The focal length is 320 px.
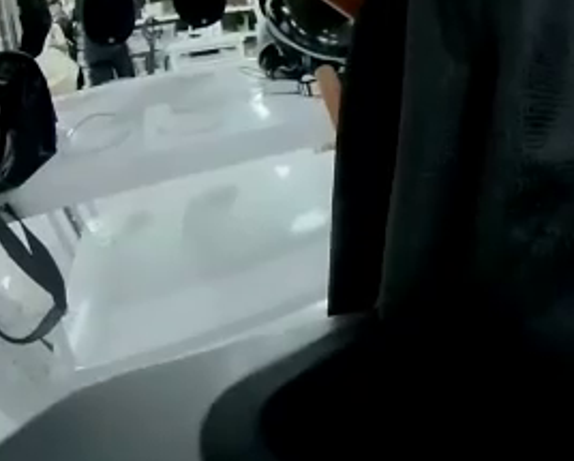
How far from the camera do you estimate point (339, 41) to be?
56.3cm

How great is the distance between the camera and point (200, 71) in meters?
0.845

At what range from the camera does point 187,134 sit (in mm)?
546

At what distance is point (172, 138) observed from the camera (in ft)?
1.767

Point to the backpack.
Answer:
[504,134]

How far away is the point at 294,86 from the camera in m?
0.661

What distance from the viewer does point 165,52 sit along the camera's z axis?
11.157 feet

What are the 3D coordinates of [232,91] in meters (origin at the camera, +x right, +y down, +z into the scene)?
(-0.131, -0.289, 0.686)

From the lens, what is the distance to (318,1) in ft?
1.865

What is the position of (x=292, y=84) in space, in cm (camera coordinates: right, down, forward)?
(-0.3, -30.7, 66.8)

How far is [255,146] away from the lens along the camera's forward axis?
0.511 metres

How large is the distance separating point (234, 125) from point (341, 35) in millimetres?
276
